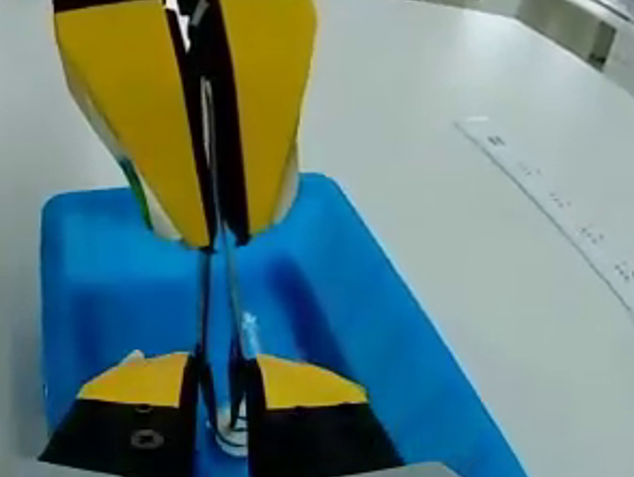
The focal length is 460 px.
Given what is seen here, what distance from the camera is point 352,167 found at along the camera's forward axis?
30.9cm

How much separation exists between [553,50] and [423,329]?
857 mm

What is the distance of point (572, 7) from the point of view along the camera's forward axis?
2.420 metres

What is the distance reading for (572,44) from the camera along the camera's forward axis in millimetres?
2602

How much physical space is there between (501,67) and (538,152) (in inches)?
9.36

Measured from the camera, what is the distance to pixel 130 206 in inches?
6.44

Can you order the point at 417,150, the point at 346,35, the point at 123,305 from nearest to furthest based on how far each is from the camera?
1. the point at 123,305
2. the point at 417,150
3. the point at 346,35

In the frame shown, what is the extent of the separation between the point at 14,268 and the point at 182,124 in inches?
6.36

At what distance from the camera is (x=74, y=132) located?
10.41 inches

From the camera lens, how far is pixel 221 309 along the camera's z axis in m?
0.198

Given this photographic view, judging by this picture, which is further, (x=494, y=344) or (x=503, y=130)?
(x=503, y=130)

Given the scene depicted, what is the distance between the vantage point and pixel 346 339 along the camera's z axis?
0.189 metres

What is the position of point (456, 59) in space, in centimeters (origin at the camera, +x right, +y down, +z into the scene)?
(19.2, -22.4, 54.9)

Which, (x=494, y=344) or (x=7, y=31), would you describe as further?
(x=7, y=31)

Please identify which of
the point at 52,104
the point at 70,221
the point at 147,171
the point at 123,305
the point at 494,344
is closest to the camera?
the point at 147,171

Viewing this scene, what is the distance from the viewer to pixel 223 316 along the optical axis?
0.195 meters

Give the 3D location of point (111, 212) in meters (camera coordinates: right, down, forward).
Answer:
(-0.078, -0.008, 0.161)

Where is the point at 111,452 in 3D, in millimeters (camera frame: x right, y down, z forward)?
(-33, 38, 67)

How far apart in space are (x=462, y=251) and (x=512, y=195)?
0.096 meters

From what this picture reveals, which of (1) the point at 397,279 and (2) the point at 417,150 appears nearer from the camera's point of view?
(1) the point at 397,279

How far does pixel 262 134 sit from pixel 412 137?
0.298 metres

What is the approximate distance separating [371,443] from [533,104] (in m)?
0.524

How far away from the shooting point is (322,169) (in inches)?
11.75
